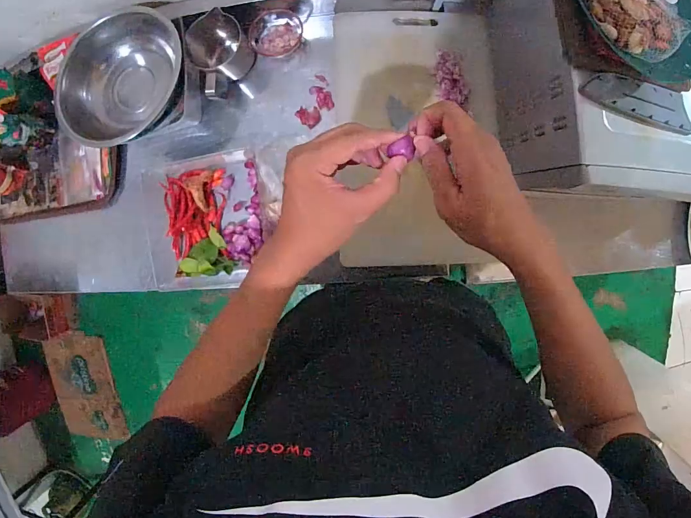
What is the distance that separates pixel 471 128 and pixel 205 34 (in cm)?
52.2

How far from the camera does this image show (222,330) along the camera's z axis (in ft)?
1.19

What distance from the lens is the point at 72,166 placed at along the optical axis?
2.102 feet

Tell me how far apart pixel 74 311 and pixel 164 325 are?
448 millimetres

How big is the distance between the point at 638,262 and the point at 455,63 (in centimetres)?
53.1

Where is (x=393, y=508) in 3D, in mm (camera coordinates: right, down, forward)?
(26, 137, 188)

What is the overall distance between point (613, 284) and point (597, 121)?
1.48 metres

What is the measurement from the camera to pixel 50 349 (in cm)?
143.4

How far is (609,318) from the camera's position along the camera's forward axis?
1.51 m

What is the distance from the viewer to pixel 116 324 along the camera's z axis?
4.839 feet

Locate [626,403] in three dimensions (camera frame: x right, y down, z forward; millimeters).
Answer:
(295, 152, 324)

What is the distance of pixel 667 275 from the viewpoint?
57.13 inches

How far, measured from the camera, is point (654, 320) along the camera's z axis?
4.861ft

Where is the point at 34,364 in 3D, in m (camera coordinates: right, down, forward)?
(-1.490, 0.504, 1.433)

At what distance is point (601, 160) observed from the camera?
368mm

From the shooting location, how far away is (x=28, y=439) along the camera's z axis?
1.42 metres

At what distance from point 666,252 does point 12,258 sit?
1.43 metres

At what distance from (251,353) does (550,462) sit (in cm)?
28.1
